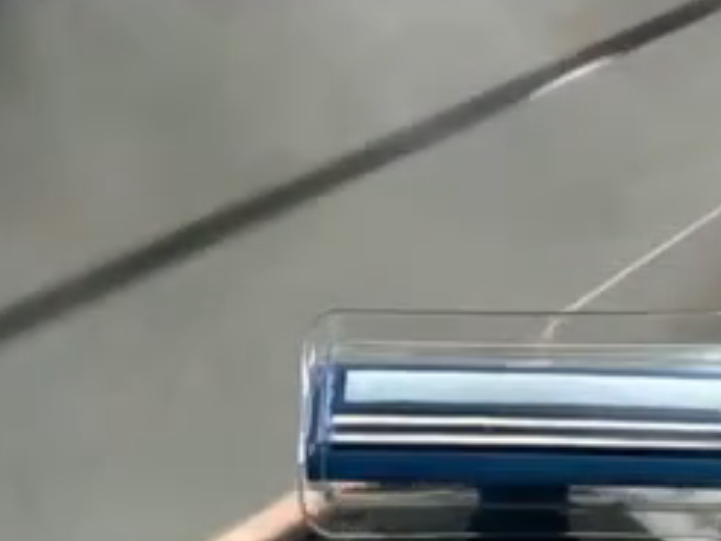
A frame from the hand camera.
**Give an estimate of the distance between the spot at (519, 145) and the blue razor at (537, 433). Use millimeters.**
It's about 1885 millimeters.

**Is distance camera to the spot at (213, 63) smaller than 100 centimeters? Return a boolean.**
false

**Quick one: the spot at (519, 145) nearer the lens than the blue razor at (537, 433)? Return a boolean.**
false

